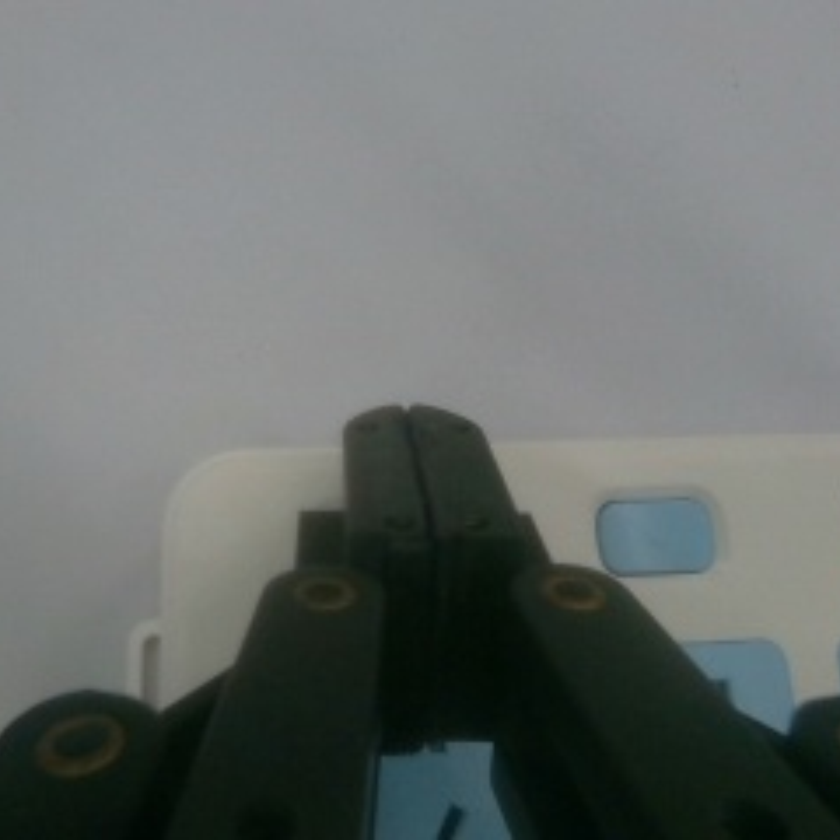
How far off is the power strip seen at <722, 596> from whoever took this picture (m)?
~0.115 meters
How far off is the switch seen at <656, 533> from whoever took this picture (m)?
~0.117 meters
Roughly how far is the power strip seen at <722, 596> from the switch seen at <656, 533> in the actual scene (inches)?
~0.5 inches
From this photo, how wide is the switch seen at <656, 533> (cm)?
~1.1 centimeters
